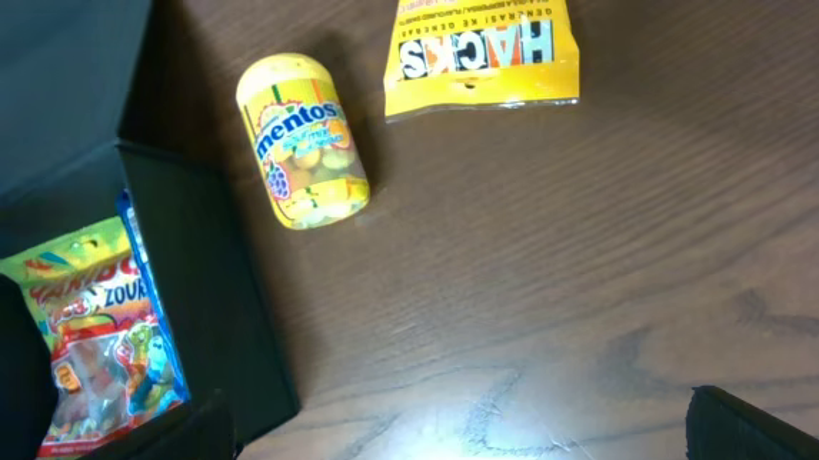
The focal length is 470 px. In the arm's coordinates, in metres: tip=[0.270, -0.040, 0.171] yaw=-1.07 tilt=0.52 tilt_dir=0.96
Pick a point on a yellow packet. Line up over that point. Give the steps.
Yellow packet: pixel (483, 52)
Where the gripper would land: (530, 324)
Gap right in the picture ~ -0.024 m
Gap up in the picture ~ 0.154 m
Picture right, in the arm's axes = (cos(yaw), sin(yaw)) = (cos(-1.07), sin(-1.07)) = (0.480, -0.877)
Picture up, in the arm's axes = (-sin(yaw), cos(yaw)) = (0.877, 0.480)
Move = gap right * picture right + gap up * picture up = -0.024 * (0.480, -0.877) + 0.154 * (0.877, 0.480) = (0.124, 0.095) m
Goal = tip + move = (0.270, -0.040) + (0.124, 0.095) = (0.394, 0.055) m
Distance to move = sqrt(0.124**2 + 0.095**2) = 0.156 m
Lined up to begin with (within 0.02 m)? 0.156 >= 0.02, so no
